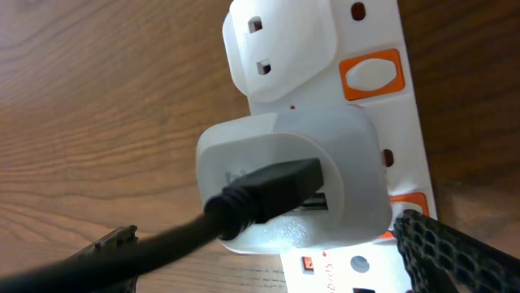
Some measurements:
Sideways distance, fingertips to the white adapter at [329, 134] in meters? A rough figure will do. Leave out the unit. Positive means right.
0.02
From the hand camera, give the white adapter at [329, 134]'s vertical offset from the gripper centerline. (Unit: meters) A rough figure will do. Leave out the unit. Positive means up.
0.04
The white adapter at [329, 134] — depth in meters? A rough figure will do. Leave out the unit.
0.08
